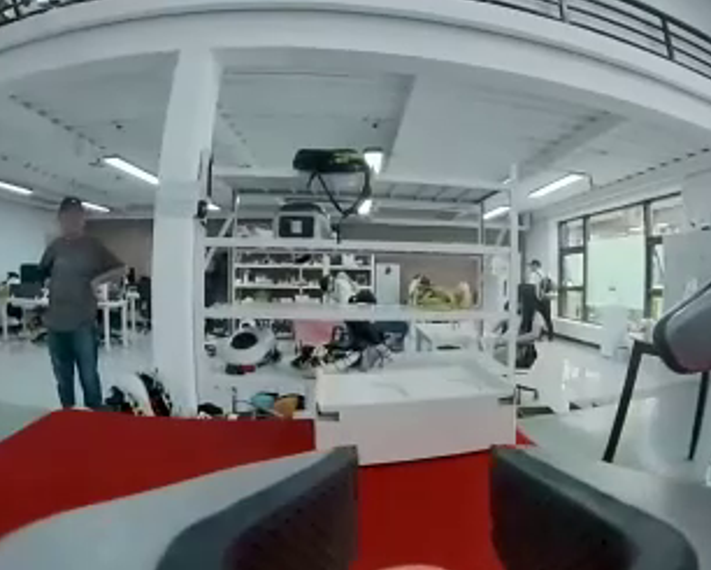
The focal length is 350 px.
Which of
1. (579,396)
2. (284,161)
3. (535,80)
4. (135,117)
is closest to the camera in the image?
(535,80)

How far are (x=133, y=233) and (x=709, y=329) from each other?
26.598 ft

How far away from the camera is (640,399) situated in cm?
218.5

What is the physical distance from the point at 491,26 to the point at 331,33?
1.077 metres

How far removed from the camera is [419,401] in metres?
0.384

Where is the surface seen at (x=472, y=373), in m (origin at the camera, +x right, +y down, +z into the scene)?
(0.165, 0.129, 0.474)

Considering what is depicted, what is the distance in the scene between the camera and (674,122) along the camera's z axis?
2.098 meters

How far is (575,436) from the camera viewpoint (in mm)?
1827

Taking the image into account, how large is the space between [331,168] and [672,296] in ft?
14.399

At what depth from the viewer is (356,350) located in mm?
2280

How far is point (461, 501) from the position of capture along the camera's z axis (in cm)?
30.2

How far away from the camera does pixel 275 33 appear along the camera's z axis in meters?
1.984

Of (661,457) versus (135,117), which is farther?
(135,117)

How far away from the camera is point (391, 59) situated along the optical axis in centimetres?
204.8

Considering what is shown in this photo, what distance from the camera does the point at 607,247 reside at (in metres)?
4.996

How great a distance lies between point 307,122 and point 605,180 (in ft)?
15.621

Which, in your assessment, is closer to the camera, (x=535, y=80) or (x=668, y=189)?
(x=535, y=80)

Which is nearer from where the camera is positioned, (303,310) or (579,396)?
(303,310)

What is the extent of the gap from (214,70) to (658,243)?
19.740ft

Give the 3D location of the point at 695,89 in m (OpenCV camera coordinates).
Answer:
(2.919, -1.769, 1.944)

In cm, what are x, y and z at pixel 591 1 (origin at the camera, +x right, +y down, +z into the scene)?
(201.4, -261.6, 217.2)

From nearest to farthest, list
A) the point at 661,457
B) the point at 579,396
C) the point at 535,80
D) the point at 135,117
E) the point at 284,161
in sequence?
the point at 661,457, the point at 535,80, the point at 579,396, the point at 135,117, the point at 284,161

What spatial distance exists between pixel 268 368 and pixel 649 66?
3741 millimetres
